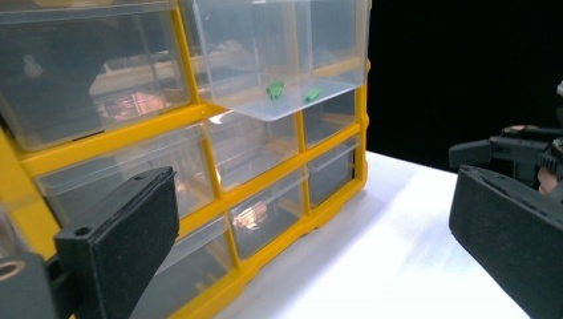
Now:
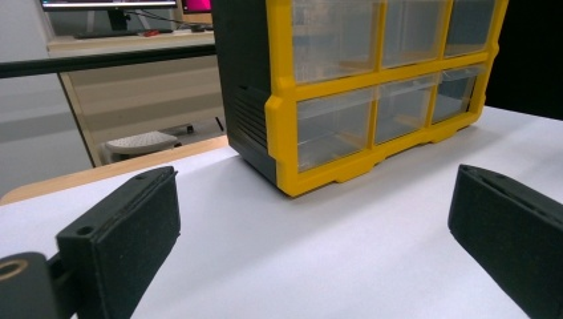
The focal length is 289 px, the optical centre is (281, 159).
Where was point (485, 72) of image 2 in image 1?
[360, 142]
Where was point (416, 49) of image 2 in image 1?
[270, 153]
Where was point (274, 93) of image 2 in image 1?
hidden
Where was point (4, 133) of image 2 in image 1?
out of view
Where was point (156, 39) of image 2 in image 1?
hidden
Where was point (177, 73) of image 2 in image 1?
hidden
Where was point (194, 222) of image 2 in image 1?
out of view
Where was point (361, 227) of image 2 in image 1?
out of view
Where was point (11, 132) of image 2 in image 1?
out of view
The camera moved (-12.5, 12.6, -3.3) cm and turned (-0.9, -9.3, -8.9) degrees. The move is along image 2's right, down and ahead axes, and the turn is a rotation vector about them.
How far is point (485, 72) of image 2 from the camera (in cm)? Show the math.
In image 1: (360, 142)
Lens distortion: small
Without the rotation = (360, 142) rotated by (0.9, 9.3, 8.9) degrees = (415, 153)
Shift in y = 153 - 72 = 81 px
Pixels from centre = 153 - 159 = -6 px
Depth = (focal length × move down - pixels from centre × move ahead) / shift = (289 × 12.6 - (-6) × (-3.3)) / 81 = (3641.4 - 19.8) / 81 = 3621.6 / 81 = 44.7 cm
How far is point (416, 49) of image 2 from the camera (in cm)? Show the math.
In image 1: (270, 153)
Lens distortion: small
Without the rotation = (270, 153) rotated by (0.9, 9.3, 8.9) degrees = (318, 150)
Shift in y = 150 - 49 = 101 px
Pixels from centre = 150 - 159 = -9 px
Depth = (focal length × move down - pixels from centre × move ahead) / shift = (289 × 12.6 - (-9) × (-3.3)) / 101 = (3641.4 - 29.7) / 101 = 3611.7 / 101 = 35.8 cm
